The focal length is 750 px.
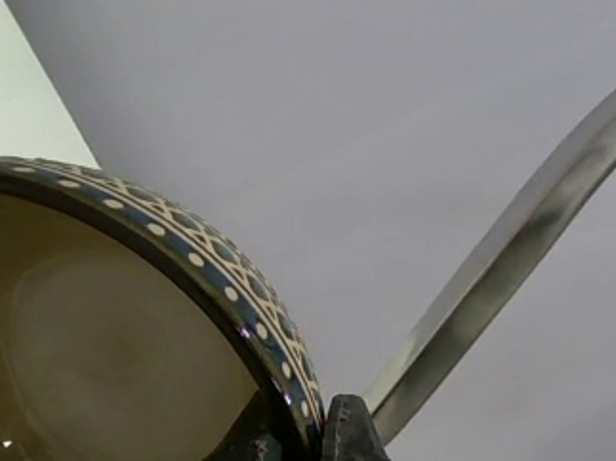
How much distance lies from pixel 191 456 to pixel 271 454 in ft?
0.213

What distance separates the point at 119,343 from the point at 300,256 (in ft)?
1.205

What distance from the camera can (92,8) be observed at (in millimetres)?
514

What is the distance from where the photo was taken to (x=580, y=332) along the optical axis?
52.5 cm

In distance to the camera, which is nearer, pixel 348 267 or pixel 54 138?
pixel 54 138

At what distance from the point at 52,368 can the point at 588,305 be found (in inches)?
17.17

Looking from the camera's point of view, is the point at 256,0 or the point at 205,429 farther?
the point at 256,0

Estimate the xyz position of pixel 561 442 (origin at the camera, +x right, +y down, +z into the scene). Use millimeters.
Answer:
(192, 160, 541)

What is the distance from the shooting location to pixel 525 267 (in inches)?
6.72

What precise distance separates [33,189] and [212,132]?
16.10 inches

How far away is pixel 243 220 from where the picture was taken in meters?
0.529

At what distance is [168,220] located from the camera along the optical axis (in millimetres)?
123

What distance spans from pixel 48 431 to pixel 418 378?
88mm

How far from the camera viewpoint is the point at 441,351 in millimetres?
178

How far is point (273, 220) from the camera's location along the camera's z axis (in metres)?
0.527

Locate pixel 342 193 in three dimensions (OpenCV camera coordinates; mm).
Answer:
(24, -24, 520)

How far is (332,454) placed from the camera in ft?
0.341

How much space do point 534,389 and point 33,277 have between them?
0.450m

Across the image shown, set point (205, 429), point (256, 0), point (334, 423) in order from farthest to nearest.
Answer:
1. point (256, 0)
2. point (205, 429)
3. point (334, 423)

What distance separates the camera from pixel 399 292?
529 millimetres

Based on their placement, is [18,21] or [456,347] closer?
[456,347]

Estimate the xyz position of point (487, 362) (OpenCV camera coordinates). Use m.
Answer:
(0.131, 0.096, 0.534)

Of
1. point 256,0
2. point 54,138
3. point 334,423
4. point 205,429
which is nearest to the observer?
point 334,423
